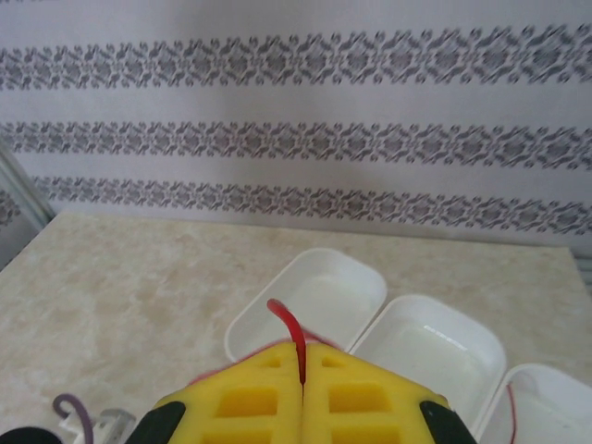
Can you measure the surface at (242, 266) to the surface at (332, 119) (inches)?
Approximately 12.4 inches.

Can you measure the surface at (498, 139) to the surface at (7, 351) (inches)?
Approximately 34.1 inches.

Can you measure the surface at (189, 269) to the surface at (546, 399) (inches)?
Approximately 23.5 inches.

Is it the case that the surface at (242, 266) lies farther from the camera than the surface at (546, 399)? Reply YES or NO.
YES

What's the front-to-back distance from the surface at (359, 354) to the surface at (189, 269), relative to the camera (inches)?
Around 8.2 inches deeper.

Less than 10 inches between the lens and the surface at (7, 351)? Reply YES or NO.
NO

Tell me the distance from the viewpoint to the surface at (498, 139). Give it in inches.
That's 21.5 inches.

